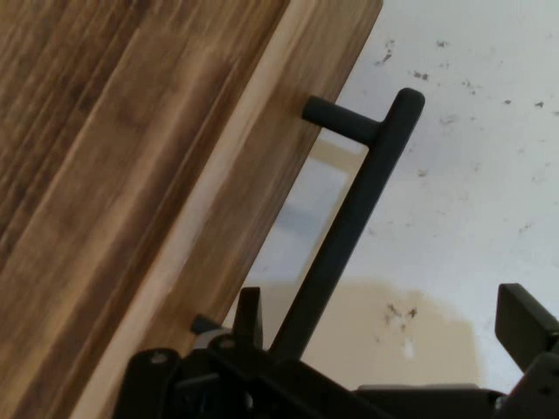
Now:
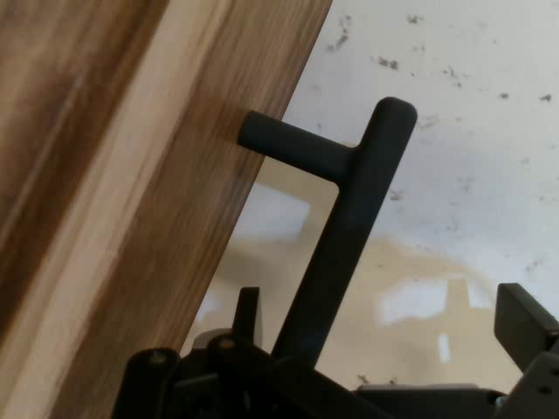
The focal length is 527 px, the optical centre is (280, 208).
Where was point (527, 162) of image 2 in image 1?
[523, 152]
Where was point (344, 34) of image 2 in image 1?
[388, 53]
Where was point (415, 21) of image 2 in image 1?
[442, 45]
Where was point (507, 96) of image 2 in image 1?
[510, 102]
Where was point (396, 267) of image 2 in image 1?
[419, 225]
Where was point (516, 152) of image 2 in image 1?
[515, 144]
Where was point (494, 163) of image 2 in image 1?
[498, 152]
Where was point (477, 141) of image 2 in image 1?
[485, 135]
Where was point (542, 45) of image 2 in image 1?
[539, 66]
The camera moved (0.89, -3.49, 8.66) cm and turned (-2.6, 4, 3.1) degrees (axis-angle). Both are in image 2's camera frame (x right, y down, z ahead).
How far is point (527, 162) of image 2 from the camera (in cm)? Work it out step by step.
Same point in image 1: (523, 152)
Lens distortion: small
Without the rotation = (523, 152) rotated by (2.6, -4, -3.1) degrees = (477, 118)
Disparity in x = 477 - 527 = -50 px
Pixels from centre = 477 - 280 = 197 px
Depth = (focal length * move right - pixels from centre * move ahead) / disparity = (527 * 0.89 - 197 * 8.66) / (-50) = (469.03 - 1706.02) / (-50) = -1236.99 / (-50) = 24.7 cm
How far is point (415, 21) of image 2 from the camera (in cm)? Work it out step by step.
Same point in image 1: (442, 45)
Lens distortion: small
Without the rotation = (442, 45) rotated by (2.6, -4, -3.1) degrees = (395, 14)
Disparity in x = 395 - 415 = -20 px
Pixels from centre = 395 - 280 = 115 px
Depth = (focal length * move right - pixels from centre * move ahead) / disparity = (527 * 0.89 - 115 * 8.66) / (-20) = (469.03 - 995.9) / (-20) = -526.87 / (-20) = 26.3 cm
